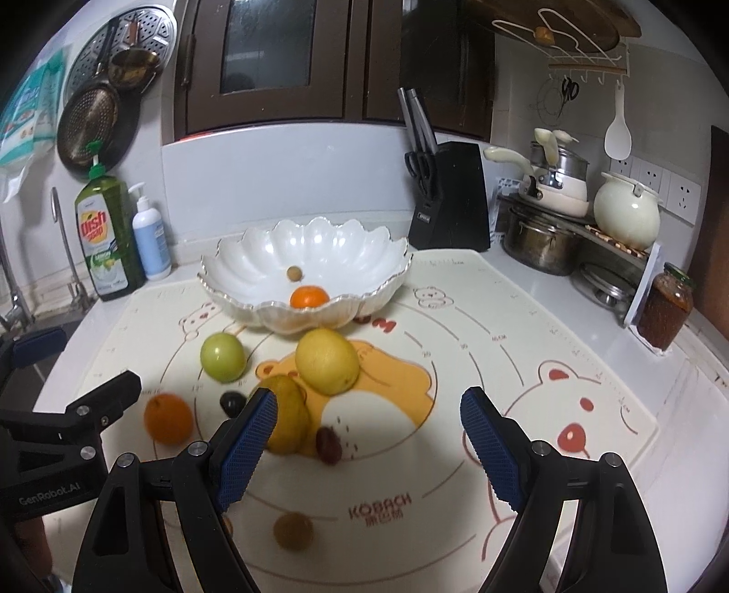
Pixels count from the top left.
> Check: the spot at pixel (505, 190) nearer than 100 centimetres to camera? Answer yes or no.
Yes
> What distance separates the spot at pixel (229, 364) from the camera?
Approximately 23.4 centimetres
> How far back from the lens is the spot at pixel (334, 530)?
Approximately 14.5 centimetres
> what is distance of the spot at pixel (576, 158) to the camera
Approximately 39.6 centimetres
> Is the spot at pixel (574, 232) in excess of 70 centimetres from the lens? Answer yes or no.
No
